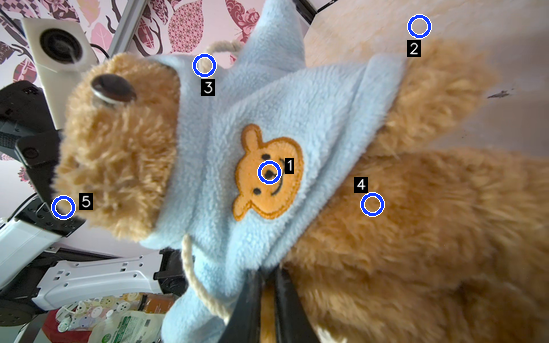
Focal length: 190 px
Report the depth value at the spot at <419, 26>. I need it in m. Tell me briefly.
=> That's 0.293 metres.
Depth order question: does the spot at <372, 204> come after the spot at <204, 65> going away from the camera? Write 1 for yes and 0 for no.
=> 0
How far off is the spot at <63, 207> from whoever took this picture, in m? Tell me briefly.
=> About 0.071 metres.
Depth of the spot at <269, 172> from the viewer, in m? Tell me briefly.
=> 0.078 metres, roughly.
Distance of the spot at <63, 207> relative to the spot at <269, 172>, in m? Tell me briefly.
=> approx 0.077 metres
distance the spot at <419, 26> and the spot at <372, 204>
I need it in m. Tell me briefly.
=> Roughly 0.360 metres in a straight line.
